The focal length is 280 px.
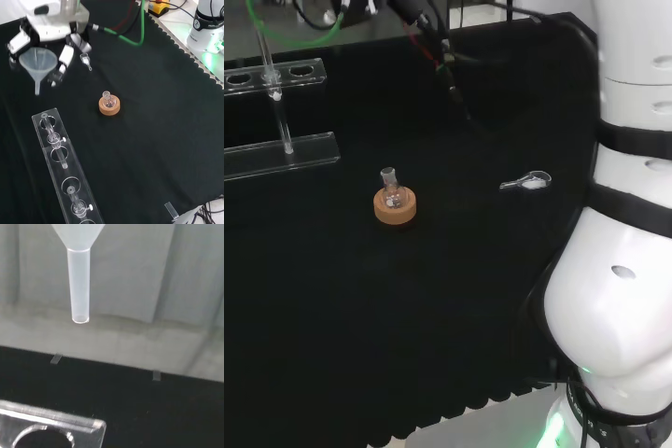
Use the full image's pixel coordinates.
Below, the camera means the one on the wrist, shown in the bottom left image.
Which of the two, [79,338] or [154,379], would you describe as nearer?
[154,379]

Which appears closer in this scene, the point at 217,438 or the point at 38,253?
the point at 217,438

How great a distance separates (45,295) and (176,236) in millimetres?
340

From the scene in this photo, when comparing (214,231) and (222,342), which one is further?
(222,342)

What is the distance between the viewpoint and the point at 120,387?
0.614m

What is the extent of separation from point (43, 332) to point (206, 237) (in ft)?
1.710

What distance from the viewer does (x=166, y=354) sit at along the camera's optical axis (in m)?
0.865

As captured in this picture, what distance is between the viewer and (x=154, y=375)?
0.679 metres

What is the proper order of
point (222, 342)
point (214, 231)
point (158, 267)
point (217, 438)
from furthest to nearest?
point (222, 342)
point (158, 267)
point (214, 231)
point (217, 438)

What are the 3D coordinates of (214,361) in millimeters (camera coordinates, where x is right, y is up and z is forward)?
(299, -76, 847)

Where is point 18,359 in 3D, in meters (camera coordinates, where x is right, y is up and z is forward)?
(-0.221, -0.055, 0.668)

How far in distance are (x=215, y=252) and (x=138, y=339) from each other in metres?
0.346

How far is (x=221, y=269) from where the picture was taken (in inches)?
24.17

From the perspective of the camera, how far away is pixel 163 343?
0.848 meters

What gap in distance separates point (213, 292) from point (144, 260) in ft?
0.564

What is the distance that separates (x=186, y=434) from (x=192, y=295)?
0.317m

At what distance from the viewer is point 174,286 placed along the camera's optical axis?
26.05 inches

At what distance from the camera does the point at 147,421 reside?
1.749ft

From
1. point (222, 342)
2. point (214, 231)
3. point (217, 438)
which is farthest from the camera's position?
point (222, 342)

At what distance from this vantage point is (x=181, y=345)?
842mm

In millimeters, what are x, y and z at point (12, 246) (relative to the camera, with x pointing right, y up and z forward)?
(-227, 204, 652)

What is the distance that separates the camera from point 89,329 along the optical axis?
86.4cm

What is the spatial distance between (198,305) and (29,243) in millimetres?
417
